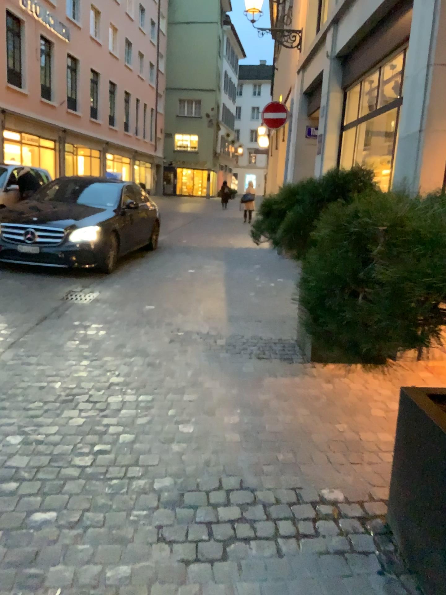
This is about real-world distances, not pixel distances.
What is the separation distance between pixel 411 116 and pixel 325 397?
2211mm

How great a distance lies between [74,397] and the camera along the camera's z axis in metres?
3.10

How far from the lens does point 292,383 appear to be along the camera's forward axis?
3.42 meters

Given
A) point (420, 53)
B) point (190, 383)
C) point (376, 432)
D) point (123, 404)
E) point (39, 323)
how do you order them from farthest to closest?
point (39, 323) > point (420, 53) > point (190, 383) > point (123, 404) > point (376, 432)

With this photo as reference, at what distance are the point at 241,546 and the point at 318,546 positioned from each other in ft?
0.95

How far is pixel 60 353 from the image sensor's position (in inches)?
154

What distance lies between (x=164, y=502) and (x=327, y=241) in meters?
1.34

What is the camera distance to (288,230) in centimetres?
377

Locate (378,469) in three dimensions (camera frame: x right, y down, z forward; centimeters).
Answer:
(75, 85, 238)

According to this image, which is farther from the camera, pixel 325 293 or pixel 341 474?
pixel 341 474

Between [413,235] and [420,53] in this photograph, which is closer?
[413,235]

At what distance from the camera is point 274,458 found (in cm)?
247

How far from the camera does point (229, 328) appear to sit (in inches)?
185

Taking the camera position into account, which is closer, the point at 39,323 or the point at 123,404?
the point at 123,404

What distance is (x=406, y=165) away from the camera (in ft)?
12.4

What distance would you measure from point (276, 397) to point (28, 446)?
4.90ft

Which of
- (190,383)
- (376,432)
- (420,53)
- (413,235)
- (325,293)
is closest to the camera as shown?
(413,235)

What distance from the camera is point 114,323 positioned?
15.8ft

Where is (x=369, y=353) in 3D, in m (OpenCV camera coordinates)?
(0.44, 0.19, 1.49)

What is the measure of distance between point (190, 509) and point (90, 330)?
279 cm

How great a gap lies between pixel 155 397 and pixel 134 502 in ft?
3.53

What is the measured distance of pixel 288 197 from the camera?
387 cm

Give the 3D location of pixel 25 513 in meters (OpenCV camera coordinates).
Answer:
(-0.79, 0.89, 2.00)
